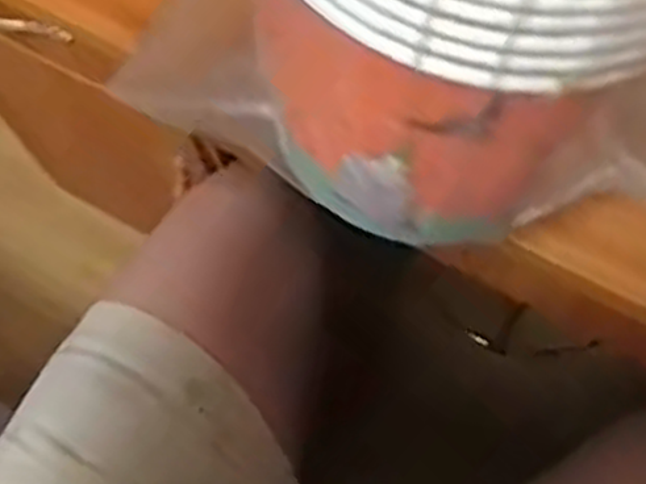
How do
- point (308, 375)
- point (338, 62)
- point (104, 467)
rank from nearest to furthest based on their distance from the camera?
point (338, 62), point (104, 467), point (308, 375)

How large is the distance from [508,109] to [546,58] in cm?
3.0

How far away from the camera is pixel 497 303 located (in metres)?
1.237

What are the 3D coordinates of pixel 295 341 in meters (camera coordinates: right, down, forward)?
(-0.022, 0.088, 0.892)

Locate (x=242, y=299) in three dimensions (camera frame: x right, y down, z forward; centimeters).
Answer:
(-6.5, 4.7, 84.1)

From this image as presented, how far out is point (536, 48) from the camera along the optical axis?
259mm

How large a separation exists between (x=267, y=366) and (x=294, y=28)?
22.64 inches

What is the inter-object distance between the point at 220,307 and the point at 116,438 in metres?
0.171

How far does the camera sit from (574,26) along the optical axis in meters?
0.253

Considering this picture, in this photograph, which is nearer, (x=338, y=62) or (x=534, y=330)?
(x=338, y=62)

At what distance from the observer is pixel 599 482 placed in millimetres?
712

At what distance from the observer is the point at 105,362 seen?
2.320 feet

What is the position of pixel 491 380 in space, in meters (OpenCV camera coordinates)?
(0.216, 0.176, 1.249)

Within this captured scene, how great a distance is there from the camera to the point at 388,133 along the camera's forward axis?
324mm

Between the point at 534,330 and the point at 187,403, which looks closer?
the point at 187,403

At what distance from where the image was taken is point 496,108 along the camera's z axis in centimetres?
29.1

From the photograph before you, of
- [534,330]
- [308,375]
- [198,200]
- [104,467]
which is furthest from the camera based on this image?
[534,330]

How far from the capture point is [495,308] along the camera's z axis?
4.059ft

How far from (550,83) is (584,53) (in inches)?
0.55

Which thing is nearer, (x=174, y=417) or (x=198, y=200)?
(x=174, y=417)

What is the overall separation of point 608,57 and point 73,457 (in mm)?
528

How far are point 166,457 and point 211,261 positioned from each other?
0.587 feet

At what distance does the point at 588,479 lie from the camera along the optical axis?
2.347 feet
